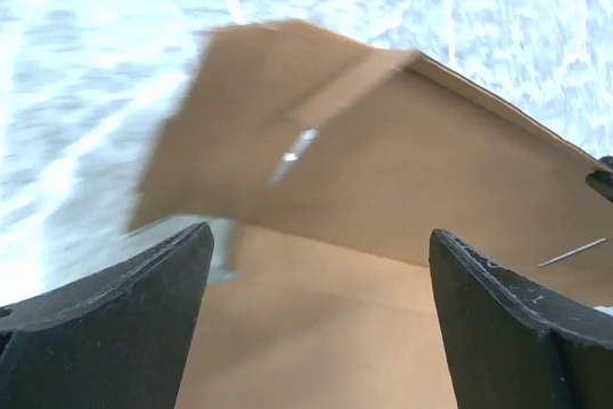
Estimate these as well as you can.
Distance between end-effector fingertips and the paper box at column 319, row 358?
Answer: 0.126 metres
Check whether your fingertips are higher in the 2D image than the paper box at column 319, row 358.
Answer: yes
